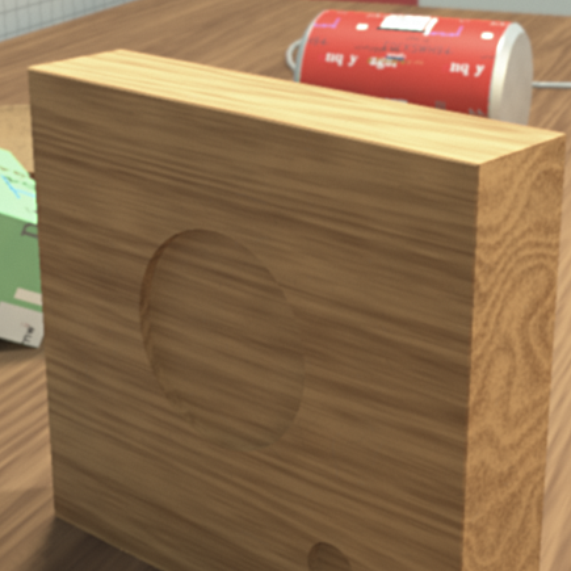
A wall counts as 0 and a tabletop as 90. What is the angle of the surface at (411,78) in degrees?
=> Approximately 20 degrees
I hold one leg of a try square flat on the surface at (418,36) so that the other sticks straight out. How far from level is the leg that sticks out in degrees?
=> Approximately 59 degrees
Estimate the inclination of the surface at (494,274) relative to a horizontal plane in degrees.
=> Approximately 90 degrees
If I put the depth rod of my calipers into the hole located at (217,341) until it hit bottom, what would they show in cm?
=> Approximately 0.3 centimeters
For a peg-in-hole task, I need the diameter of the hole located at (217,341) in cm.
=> Approximately 5.5 centimeters
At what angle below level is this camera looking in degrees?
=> Approximately 20 degrees
